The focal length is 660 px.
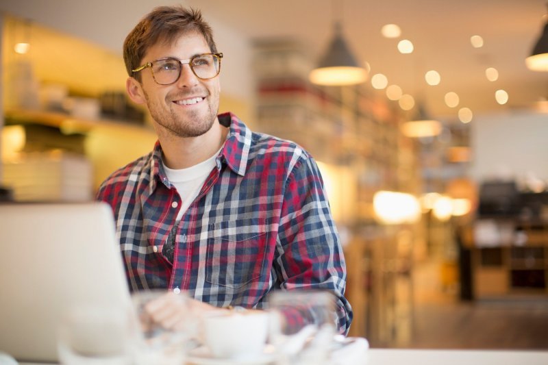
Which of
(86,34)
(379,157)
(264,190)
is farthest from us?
(379,157)

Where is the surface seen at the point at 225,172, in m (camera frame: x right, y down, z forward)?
(-0.13, -0.03, 1.74)

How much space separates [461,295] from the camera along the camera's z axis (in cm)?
877

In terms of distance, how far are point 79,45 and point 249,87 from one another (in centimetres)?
353

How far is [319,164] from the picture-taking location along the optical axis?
952 centimetres

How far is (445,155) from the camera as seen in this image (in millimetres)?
18141

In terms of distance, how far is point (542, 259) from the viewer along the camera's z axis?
28.2 ft

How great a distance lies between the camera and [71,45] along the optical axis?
5.26 m

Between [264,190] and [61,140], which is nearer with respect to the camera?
[264,190]

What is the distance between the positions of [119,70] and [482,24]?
4.52m

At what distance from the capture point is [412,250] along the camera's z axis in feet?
23.0

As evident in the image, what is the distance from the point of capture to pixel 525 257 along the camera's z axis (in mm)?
8641

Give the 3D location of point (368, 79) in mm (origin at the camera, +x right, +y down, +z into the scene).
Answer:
(1651, -1788, 11477)

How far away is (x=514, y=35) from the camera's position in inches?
337

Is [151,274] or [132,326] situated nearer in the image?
[132,326]

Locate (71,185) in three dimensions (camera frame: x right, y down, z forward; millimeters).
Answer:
(-1510, 20, 4918)

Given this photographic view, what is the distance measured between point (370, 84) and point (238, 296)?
35.2 feet

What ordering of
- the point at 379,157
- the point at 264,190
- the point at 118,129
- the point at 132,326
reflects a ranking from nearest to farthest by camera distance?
the point at 132,326, the point at 264,190, the point at 118,129, the point at 379,157

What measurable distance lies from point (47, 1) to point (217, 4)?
256cm

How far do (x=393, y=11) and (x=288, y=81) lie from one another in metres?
1.85

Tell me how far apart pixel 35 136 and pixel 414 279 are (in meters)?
7.71

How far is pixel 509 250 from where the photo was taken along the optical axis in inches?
340

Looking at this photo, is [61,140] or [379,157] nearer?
[61,140]
